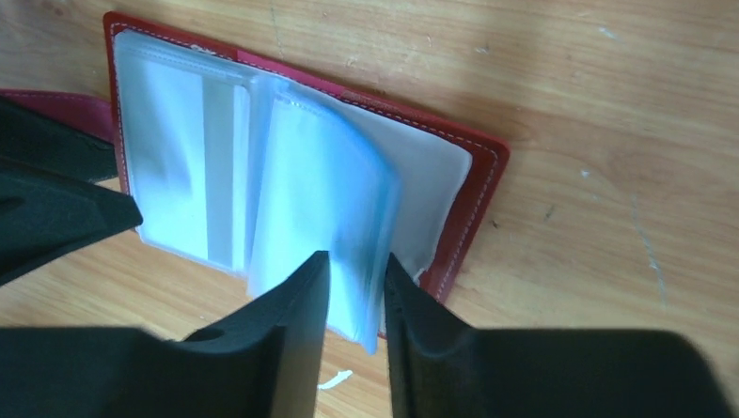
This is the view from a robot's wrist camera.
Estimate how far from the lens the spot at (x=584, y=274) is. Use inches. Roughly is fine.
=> 6 inches or so.
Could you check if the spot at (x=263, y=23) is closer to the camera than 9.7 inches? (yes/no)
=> yes
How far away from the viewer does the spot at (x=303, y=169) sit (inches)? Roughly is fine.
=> Somewhere near 6 inches.
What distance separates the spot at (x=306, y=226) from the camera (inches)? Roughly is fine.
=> 6 inches from the camera.
